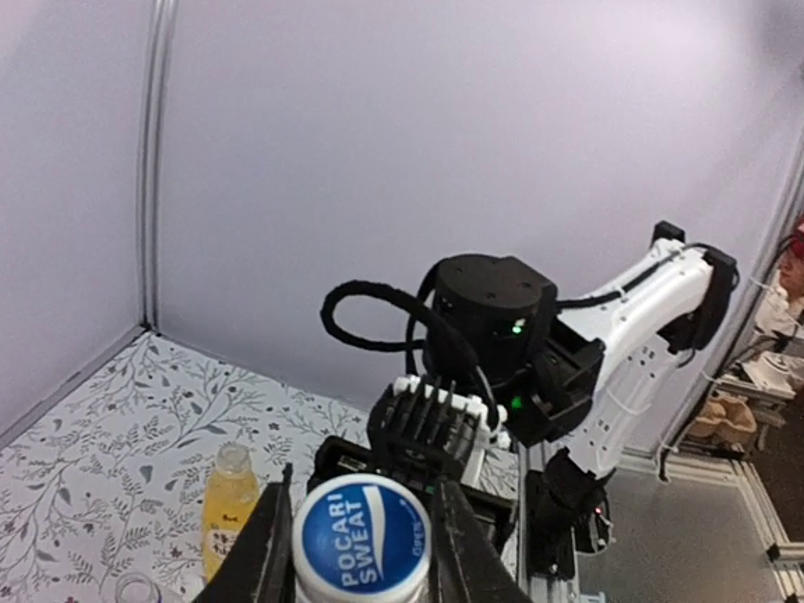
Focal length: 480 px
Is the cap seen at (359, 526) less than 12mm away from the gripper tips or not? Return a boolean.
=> false
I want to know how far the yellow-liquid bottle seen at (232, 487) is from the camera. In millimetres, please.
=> 373mm
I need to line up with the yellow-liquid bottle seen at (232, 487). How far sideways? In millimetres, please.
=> 112mm left
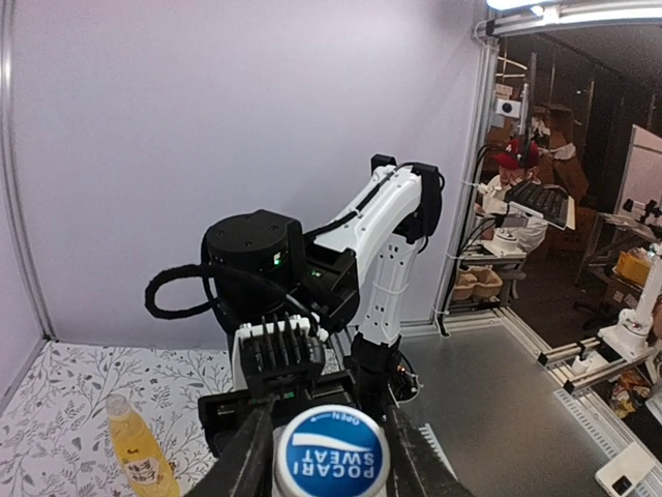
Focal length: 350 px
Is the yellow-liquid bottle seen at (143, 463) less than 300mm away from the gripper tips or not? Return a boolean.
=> false
